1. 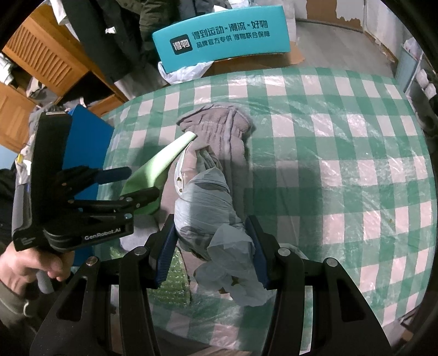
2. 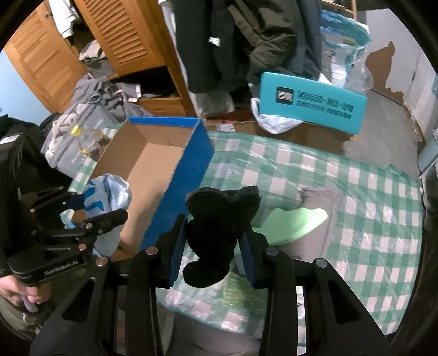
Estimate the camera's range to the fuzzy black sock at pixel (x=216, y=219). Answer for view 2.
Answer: 104 mm
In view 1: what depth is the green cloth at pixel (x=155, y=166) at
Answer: 182 mm
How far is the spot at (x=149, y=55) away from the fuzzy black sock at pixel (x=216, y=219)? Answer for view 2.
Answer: 812 mm
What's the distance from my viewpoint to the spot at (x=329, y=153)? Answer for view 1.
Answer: 181 mm
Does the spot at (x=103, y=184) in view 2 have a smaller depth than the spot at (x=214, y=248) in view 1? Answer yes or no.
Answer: no
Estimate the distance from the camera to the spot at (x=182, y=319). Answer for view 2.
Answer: 232 mm
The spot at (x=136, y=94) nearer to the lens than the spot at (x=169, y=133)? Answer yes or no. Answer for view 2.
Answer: no
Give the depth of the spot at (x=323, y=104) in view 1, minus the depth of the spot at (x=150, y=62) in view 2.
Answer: -430 mm
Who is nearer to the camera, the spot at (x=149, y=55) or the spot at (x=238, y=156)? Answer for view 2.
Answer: the spot at (x=238, y=156)
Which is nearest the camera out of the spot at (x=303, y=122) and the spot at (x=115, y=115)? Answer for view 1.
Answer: the spot at (x=303, y=122)
